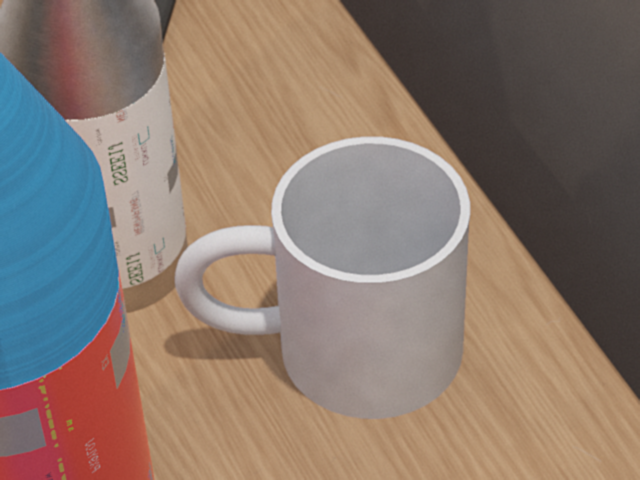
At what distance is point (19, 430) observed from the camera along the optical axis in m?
0.519

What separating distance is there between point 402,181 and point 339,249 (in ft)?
0.144

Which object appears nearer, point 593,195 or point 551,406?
point 551,406

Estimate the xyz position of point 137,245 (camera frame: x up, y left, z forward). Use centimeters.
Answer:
(-0.2, 6.8, 69.1)

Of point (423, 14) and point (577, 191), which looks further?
point (423, 14)

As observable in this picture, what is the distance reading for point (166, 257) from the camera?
0.707 meters

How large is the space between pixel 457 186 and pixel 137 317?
0.472 feet

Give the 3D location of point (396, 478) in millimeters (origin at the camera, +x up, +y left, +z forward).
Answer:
(-85, -27, 661)

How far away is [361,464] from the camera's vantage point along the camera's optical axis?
0.666 meters

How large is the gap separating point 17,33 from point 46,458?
0.534ft

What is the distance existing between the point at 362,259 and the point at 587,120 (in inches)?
5.22

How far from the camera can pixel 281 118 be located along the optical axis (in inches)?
30.91

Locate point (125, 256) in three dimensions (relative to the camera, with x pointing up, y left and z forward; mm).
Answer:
(-6, 73, 692)

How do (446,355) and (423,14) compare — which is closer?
(446,355)

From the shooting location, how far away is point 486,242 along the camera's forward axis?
735 mm

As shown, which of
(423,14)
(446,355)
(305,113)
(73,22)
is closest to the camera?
(73,22)

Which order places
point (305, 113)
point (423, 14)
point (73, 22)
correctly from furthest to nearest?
1. point (423, 14)
2. point (305, 113)
3. point (73, 22)

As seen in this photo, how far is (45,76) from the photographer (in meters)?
0.624

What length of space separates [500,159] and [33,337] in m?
0.430

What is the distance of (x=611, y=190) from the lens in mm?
784

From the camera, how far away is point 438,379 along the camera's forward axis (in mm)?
677

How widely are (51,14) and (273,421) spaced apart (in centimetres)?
17.2

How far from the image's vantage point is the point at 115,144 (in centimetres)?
64.9
